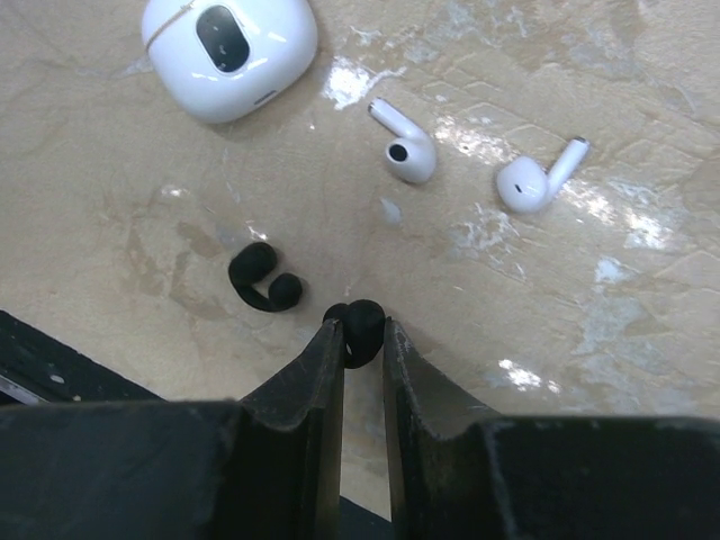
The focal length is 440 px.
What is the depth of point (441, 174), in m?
0.151
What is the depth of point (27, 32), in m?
0.164
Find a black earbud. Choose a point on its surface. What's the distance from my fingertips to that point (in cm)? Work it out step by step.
Where the fingertips would meet: at (364, 330), depth ≈ 14.9 cm
Black earbud: at (255, 261), depth ≈ 15.5 cm
Ahead = object depth − fingertip depth = 15.5 − 14.9 = 0.6 cm
Right of the fingertips ≈ -3.8 cm
Down from the fingertips ≈ -2.3 cm
Straight-line distance = √(ahead² + right² + down²) = √(0.6² + (-3.8)² + (-2.3)²) = 4.5 cm
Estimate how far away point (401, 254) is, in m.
0.157
